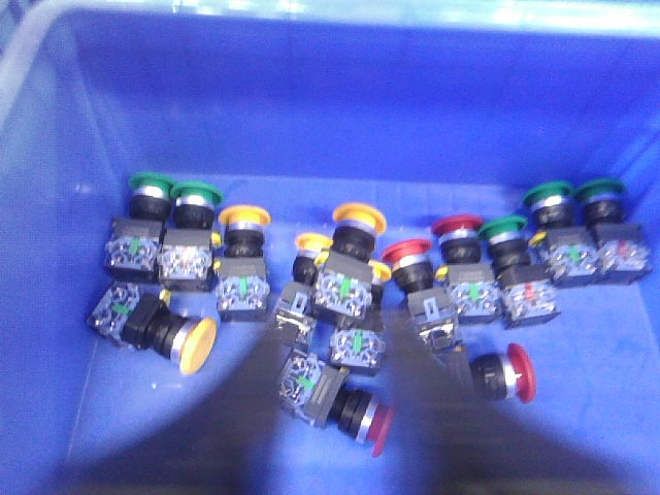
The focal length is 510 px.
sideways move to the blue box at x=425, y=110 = Right by 7.0 cm.
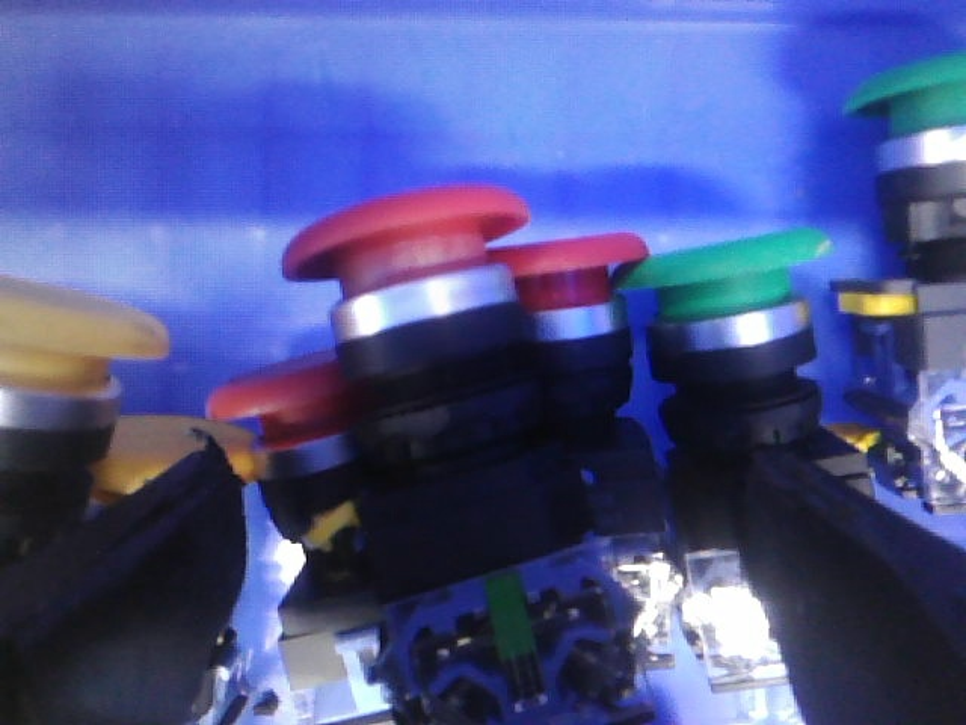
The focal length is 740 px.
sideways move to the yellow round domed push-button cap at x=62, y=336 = Left by 5.6 cm.
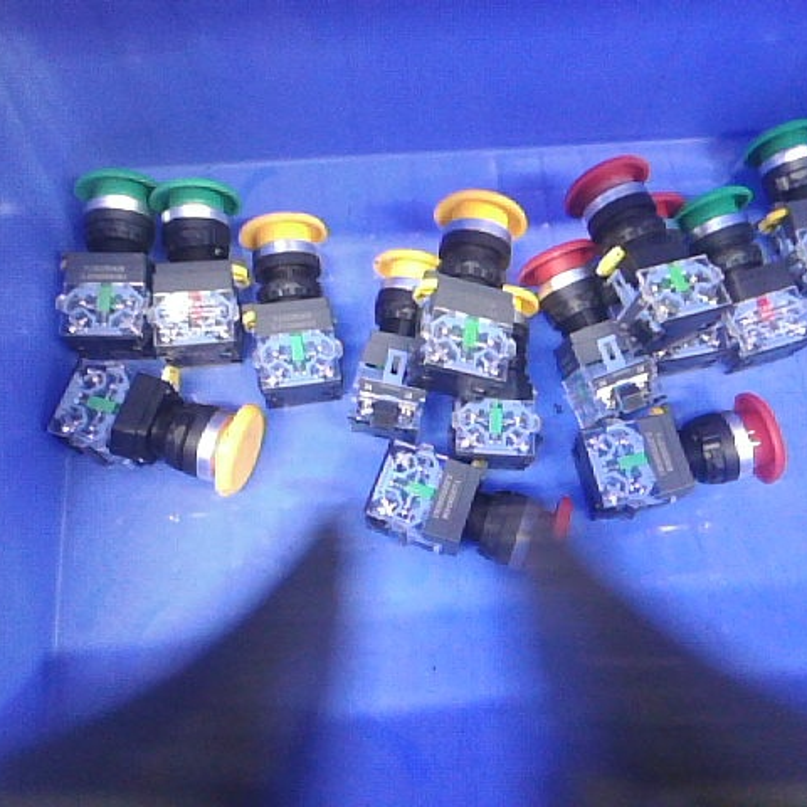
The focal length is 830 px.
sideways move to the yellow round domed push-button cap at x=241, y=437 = Left by 7.0 cm.
